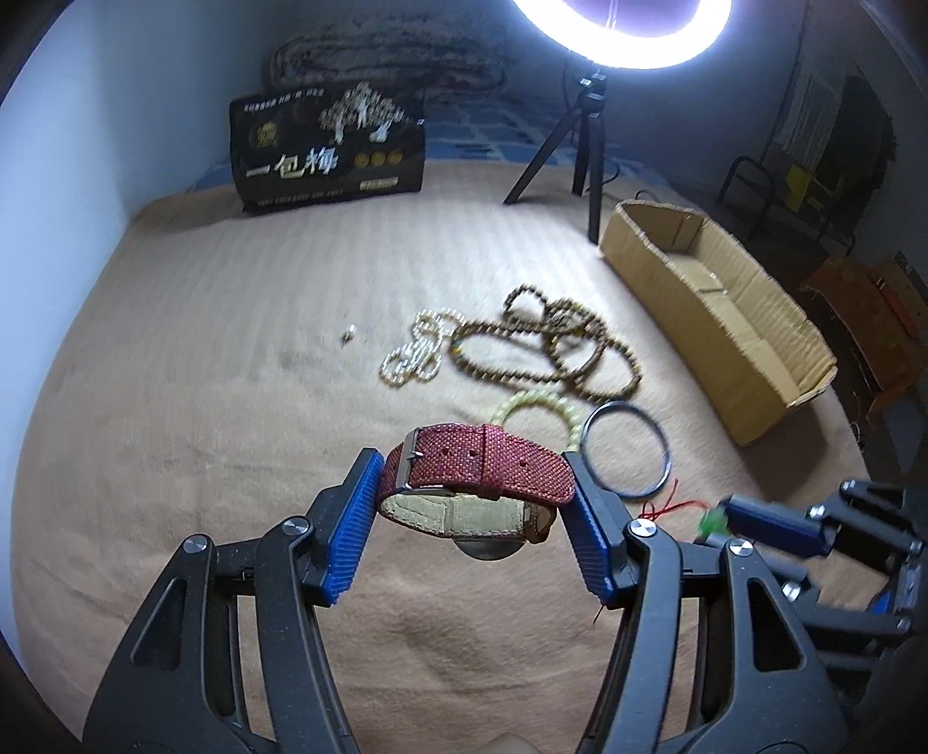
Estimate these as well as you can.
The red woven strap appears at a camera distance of 3 inches.
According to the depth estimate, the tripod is 12 inches from the camera.
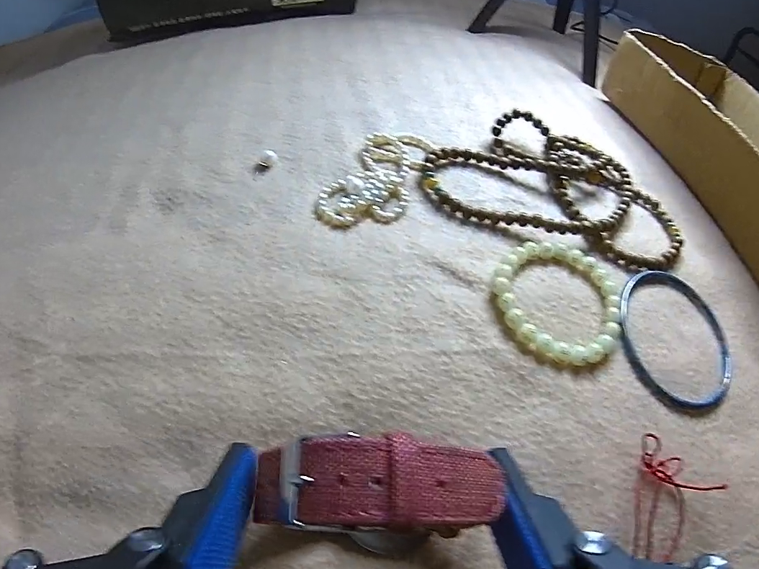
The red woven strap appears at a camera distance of 3 inches.
